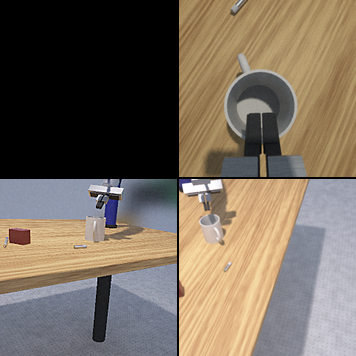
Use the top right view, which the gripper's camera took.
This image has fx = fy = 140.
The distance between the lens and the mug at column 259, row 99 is 23.0 cm.
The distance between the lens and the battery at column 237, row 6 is 24.5 cm.
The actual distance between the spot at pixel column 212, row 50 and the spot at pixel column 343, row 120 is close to 26.1 cm.
